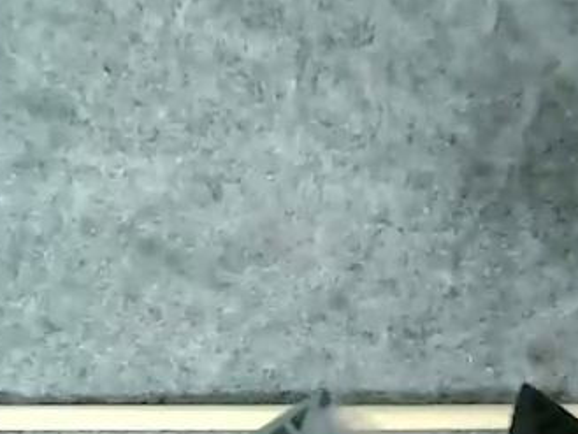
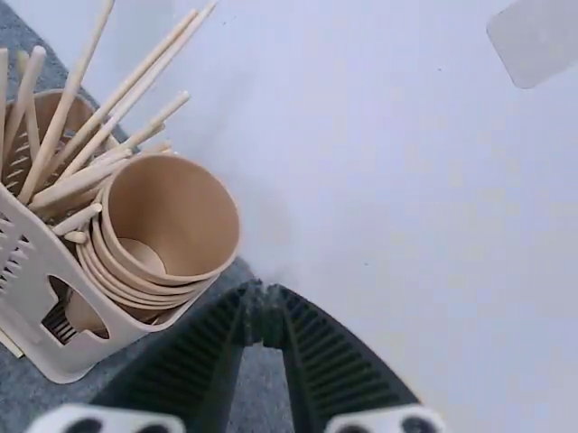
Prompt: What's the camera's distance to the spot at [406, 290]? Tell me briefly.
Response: I'd estimate 432mm.

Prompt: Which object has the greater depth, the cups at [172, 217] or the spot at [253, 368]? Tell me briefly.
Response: The spot at [253, 368] is further away.

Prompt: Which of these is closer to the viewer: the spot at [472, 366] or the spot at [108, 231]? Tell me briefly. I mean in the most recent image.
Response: The spot at [108, 231], I think.

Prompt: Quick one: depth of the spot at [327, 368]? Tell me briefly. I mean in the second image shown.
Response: It's about 90mm away.

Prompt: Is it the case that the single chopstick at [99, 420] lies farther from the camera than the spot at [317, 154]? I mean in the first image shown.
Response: yes

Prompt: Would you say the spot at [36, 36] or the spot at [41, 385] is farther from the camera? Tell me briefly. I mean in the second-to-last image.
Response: I think the spot at [41, 385].

